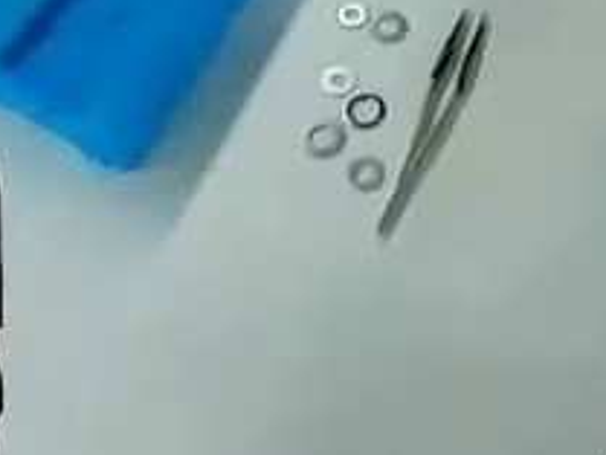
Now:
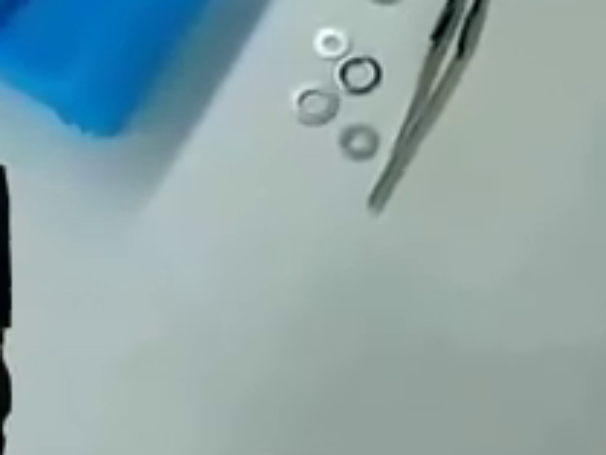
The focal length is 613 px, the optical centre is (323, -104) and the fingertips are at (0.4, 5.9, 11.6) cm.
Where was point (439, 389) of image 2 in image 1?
[444, 402]
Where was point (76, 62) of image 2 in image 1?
[96, 99]
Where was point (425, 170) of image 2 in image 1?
[429, 199]
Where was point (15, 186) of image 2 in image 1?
[10, 191]
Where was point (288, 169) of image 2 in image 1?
[299, 200]
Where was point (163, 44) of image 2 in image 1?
[179, 83]
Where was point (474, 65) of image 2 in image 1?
[472, 101]
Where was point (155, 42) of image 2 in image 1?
[171, 81]
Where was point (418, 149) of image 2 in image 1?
[422, 180]
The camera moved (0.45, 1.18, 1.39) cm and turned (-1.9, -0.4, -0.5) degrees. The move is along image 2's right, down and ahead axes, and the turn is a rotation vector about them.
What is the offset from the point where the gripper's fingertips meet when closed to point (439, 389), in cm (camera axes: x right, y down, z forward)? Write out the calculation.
In image 1: (444, 402)
Lens distortion: too large to triangulate
Estimated depth ≈ 14.5 cm
Right of the camera ≈ 3.7 cm
Down from the camera ≈ 15.7 cm
Offset = (right, down, depth) - fingertips = (3.7, 15.7, 14.5) - (0.4, 5.9, 11.6) = (3.3, 9.8, 2.9) cm
Would closing now pinch that exact spot? no
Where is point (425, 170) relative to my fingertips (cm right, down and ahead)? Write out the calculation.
In image 1: (429, 199)
Lens distortion: too large to triangulate
Estimated depth ≈ 21.0 cm
Right of the camera ≈ 3.8 cm
Down from the camera ≈ 10.2 cm
Offset = (right, down, depth) - fingertips = (3.8, 10.2, 21.0) - (0.4, 5.9, 11.6) = (3.4, 4.3, 9.4) cm
Would closing now pinch that exact spot? no
